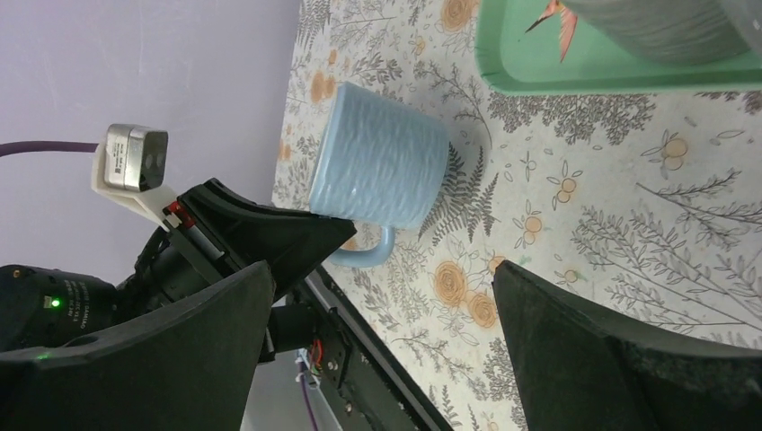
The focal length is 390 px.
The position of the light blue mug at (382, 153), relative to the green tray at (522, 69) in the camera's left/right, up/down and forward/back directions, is 99 mm to the left, 61 mm down and 10 mm back.
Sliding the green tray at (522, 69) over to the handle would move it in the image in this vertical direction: down.
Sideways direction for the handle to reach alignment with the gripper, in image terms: right.
